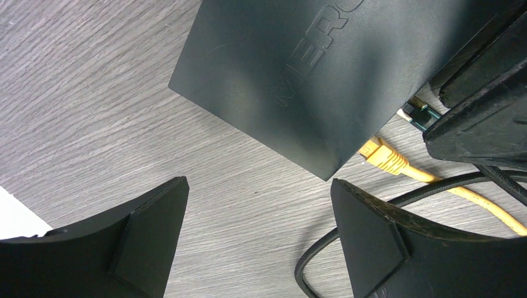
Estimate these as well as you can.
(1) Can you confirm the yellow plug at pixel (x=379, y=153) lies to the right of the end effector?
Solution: yes
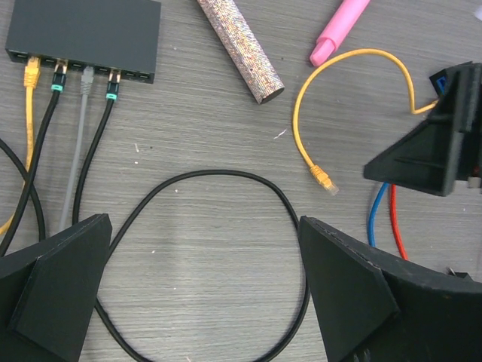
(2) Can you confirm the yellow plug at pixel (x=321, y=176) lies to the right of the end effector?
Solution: yes
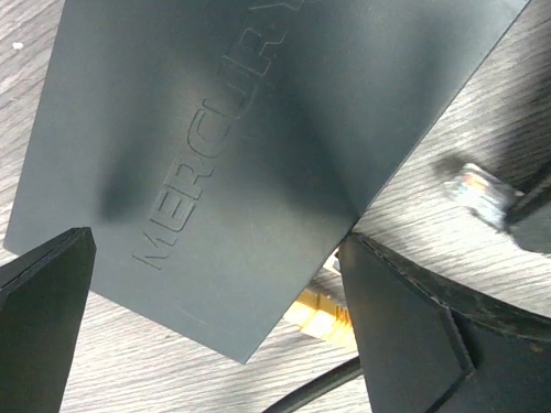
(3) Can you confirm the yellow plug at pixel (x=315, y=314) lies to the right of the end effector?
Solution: yes
